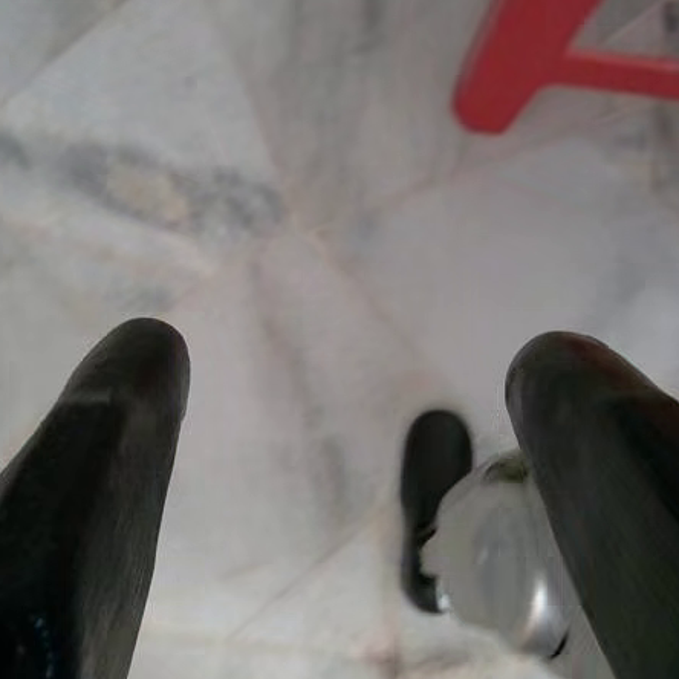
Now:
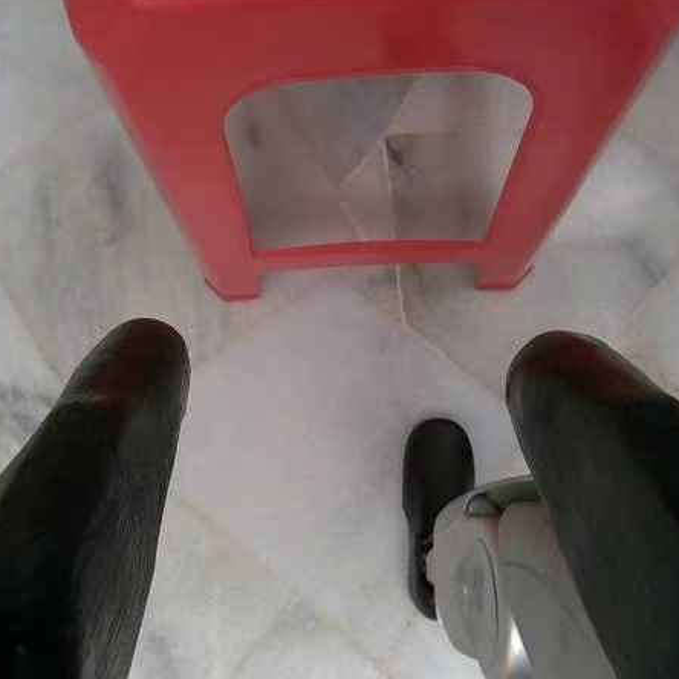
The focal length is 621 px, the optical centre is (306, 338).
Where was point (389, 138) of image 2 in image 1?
[668, 2]
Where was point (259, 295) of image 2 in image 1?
[503, 131]
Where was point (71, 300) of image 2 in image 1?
[308, 100]
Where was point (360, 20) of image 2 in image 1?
out of view
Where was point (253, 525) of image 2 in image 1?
[453, 354]
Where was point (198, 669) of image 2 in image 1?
[368, 482]
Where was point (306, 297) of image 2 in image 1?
[551, 143]
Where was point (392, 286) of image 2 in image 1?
[642, 151]
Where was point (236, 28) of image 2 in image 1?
out of view
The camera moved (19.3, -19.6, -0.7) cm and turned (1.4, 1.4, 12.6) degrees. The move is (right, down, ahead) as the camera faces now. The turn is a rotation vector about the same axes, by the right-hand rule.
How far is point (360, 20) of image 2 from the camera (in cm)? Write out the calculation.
In image 1: out of view, so can't triangulate
Depth by eye ≈ 23.0 cm
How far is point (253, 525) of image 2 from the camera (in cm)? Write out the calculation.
In image 1: (453, 354)
Lens distortion: small
Corrected for the turn = (453, 354) rotated by (-1.4, -1.4, -12.6) degrees = (439, 338)
Disparity in y = 338 − 525 = -187 px
Pixels from centre = 338 − 338 = 0 px
Depth = (focal length × move down − pixels from centre × move ahead) / disparity = (621 × (-19.6) − 0 × (-0.7)) / (-187) = (-12171.6 − 0) / (-187) = -12171.6 / (-187) = 65.1 cm
